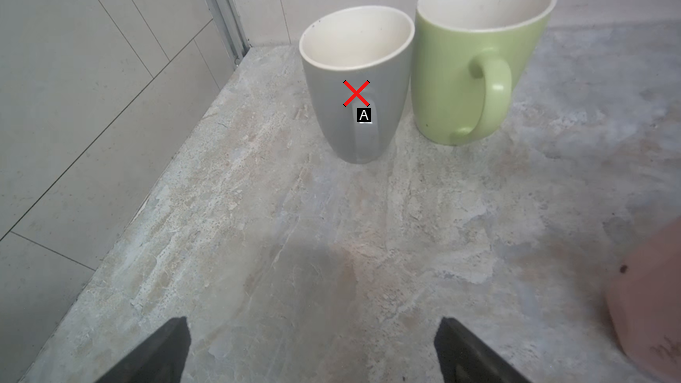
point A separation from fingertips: 13.0 centimetres
